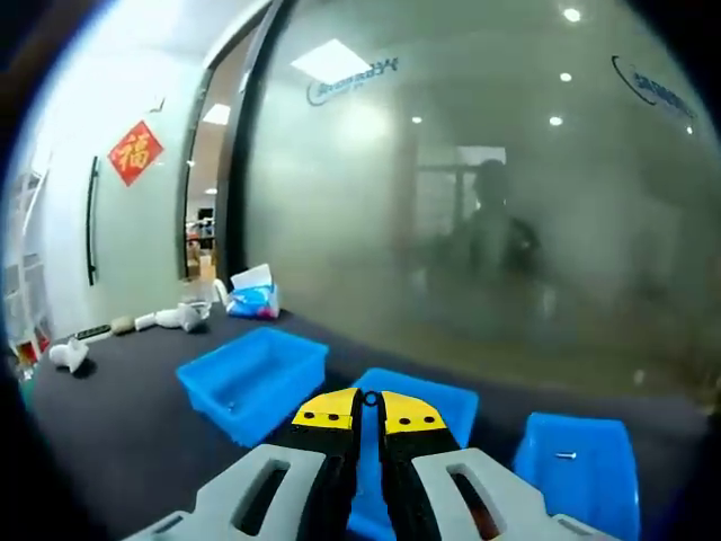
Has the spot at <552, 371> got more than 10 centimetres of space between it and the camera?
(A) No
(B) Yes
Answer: B
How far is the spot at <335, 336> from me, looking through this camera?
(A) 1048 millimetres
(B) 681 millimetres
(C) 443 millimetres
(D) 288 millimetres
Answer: C
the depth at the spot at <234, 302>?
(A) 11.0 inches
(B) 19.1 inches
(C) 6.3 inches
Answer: B
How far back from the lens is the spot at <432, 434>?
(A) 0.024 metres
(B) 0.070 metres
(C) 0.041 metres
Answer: B
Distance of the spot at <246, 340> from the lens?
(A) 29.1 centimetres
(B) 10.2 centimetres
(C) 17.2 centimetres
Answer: A
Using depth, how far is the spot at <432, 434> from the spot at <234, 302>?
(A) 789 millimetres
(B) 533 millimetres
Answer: B
